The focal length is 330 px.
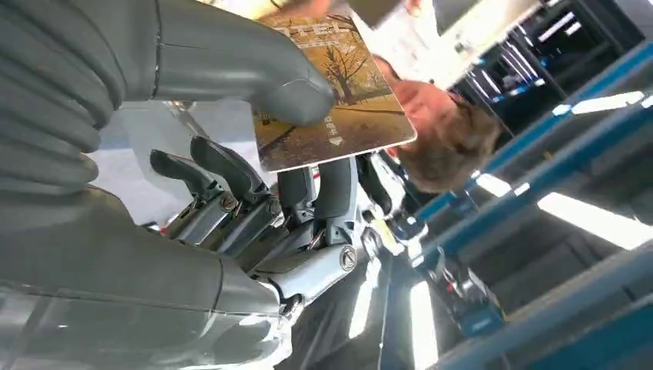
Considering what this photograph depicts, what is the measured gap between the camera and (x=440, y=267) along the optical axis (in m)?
2.16

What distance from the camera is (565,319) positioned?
6.701 feet

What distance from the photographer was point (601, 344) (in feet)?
5.97

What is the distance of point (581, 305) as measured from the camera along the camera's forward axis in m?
2.01

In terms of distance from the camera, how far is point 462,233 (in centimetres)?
360.3

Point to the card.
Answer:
[360, 118]

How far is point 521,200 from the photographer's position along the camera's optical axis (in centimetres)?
348.0

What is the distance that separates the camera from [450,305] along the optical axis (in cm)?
216.0

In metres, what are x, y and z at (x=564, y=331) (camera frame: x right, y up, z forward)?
(1.480, -0.897, 2.060)

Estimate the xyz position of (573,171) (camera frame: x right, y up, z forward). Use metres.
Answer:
(2.540, 0.166, 3.406)

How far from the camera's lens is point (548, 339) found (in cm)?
209.0
